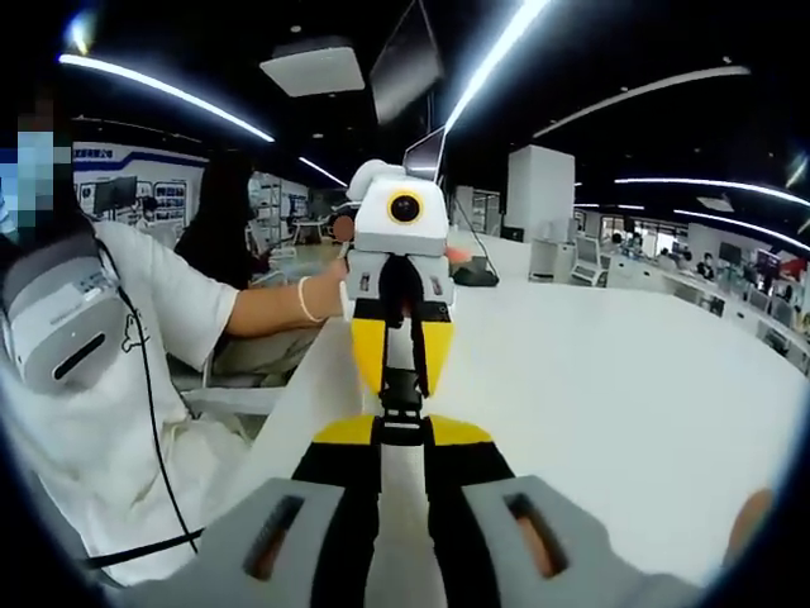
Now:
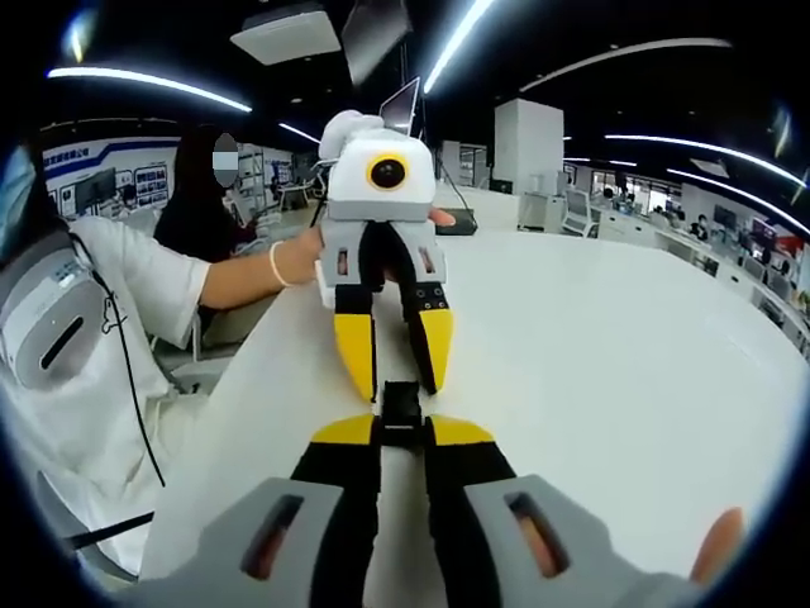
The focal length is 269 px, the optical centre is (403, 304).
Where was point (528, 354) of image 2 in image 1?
[556, 402]
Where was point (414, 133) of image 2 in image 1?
[435, 181]
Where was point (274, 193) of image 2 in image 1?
[289, 226]
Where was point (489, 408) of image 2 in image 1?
[527, 450]
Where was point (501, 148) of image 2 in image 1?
[514, 195]
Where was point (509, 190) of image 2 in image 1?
[520, 238]
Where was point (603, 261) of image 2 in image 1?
[615, 312]
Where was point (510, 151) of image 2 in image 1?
[522, 198]
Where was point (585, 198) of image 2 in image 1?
[595, 245]
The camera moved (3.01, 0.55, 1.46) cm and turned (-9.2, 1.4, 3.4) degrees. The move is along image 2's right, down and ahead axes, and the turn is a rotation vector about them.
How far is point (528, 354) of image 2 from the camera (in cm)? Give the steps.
In image 1: (556, 402)
Lens distortion: too large to triangulate
Depth by eye ≈ 17.4 cm
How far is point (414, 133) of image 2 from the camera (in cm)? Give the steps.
In image 1: (435, 181)
Lens distortion: too large to triangulate
Depth by eye ≈ 64.8 cm
